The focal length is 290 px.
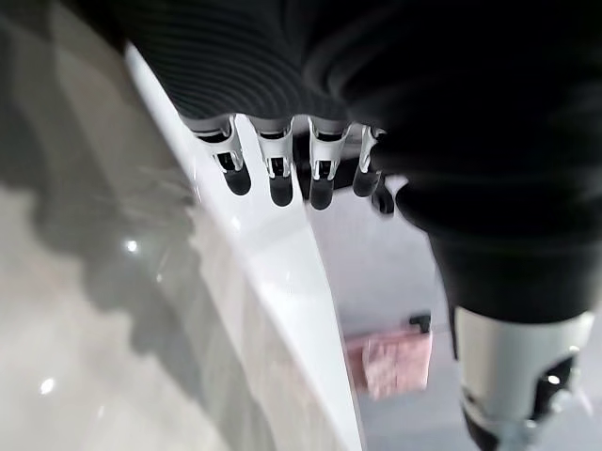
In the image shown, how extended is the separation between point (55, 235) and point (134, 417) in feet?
0.154

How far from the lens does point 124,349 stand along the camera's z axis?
76 mm

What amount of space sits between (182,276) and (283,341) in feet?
0.355

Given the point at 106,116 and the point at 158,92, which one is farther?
the point at 158,92

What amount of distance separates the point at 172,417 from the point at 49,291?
0.169 ft

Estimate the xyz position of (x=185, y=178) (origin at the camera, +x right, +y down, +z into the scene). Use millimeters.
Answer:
(-54, -29, 129)

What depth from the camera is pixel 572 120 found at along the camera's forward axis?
0.128 ft

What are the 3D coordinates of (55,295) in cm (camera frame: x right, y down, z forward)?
(-5.4, 1.1, 6.2)

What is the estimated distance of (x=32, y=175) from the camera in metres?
0.062

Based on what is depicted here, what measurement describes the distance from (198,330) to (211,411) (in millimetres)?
29

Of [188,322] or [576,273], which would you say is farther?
[188,322]

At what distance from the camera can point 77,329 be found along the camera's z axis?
2.58 inches

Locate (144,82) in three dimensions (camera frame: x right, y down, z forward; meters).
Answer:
(-0.060, -0.059, 0.107)

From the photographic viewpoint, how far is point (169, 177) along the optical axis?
0.119m

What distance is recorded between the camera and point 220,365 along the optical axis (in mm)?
123

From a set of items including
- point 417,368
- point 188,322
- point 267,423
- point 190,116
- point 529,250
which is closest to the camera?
point 529,250

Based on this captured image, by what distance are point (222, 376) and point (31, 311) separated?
0.076 m

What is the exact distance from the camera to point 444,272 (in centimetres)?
6.2

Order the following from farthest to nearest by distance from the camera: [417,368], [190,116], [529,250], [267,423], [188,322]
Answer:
[417,368] → [267,423] → [188,322] → [190,116] → [529,250]

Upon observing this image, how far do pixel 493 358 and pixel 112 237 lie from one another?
0.332 feet

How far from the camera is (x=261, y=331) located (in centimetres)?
17.2

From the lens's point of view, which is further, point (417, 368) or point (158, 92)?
point (417, 368)

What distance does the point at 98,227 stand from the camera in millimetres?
79
